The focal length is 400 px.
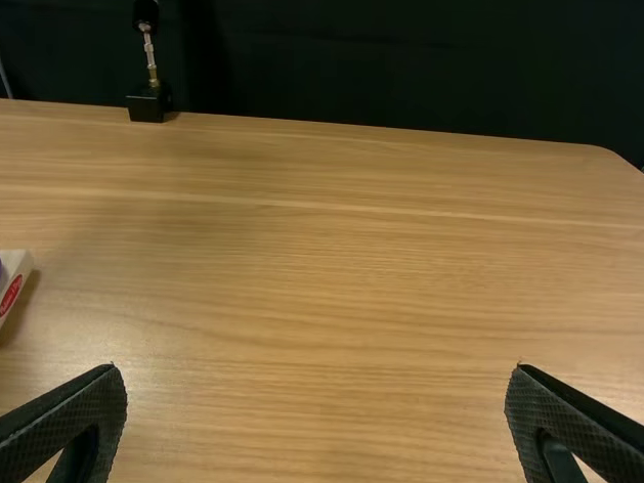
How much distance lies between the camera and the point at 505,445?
0.232 m

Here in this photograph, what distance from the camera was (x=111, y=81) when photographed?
0.688 metres

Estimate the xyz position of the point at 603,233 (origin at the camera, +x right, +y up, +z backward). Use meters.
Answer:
(0.301, 0.008, -0.426)

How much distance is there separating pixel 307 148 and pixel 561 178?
33.5cm

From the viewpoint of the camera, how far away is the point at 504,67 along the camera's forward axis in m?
0.678

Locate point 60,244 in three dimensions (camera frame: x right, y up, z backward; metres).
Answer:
(-0.225, -0.002, -0.335)

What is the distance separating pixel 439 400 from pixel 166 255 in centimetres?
24.1

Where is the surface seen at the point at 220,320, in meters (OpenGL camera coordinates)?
(-0.073, -0.057, -0.286)

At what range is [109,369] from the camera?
89 mm

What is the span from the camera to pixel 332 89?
0.702 meters

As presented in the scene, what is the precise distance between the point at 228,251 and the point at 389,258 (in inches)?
5.63

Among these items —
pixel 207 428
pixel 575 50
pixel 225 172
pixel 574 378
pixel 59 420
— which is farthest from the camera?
pixel 575 50

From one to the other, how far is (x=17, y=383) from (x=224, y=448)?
0.134 metres

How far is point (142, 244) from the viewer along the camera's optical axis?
1.131ft

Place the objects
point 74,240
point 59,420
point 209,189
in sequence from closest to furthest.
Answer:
point 59,420
point 74,240
point 209,189

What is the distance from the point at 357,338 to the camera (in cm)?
28.5

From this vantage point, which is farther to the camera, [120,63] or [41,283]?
[120,63]

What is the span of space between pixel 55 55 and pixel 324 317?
0.696 metres

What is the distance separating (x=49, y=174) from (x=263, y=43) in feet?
1.318

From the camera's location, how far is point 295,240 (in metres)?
0.368

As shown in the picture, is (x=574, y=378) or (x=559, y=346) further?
(x=559, y=346)

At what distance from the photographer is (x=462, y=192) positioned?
46.9 centimetres
